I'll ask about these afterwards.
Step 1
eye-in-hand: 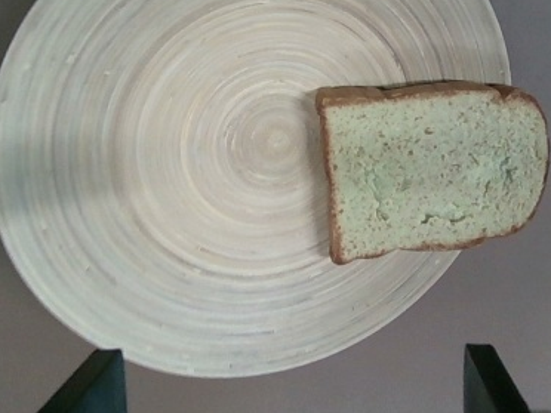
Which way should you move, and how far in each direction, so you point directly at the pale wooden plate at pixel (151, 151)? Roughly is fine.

9 centimeters left; 4 centimeters up

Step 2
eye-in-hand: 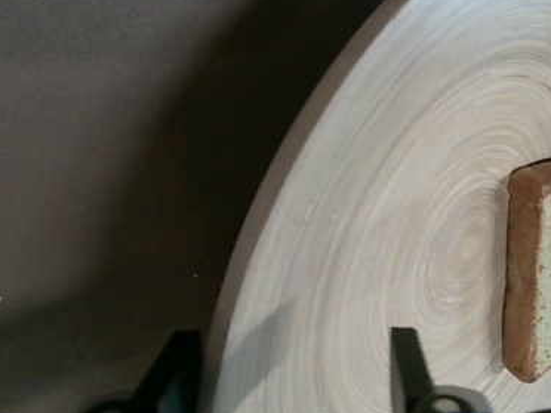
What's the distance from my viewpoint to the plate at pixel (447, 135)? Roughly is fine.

22 centimeters

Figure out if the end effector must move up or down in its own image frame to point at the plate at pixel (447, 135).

up

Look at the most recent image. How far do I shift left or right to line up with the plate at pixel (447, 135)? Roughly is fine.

5 centimeters right

